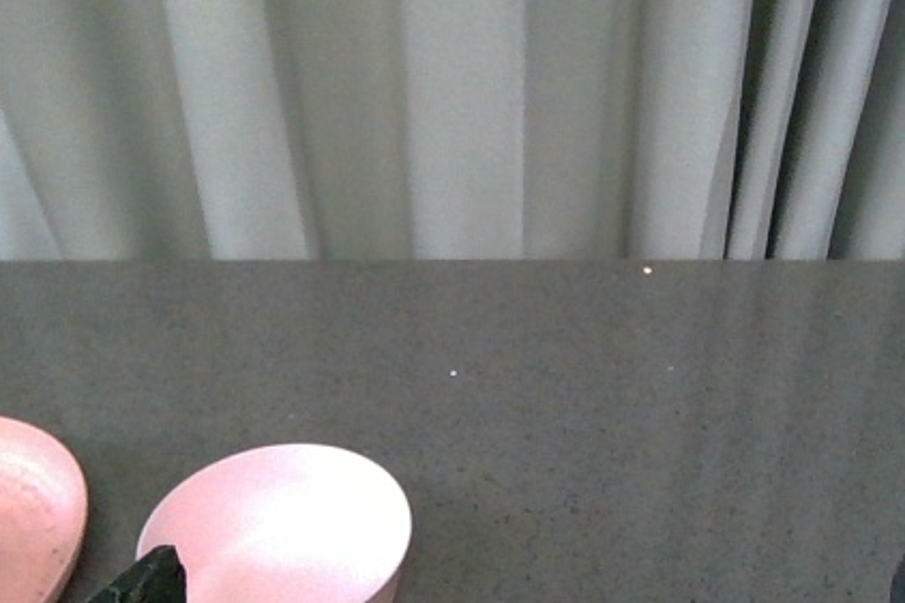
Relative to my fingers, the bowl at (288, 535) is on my left.
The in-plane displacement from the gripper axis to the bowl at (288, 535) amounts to 100 mm left and 216 mm down.
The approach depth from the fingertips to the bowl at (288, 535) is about 259 mm.
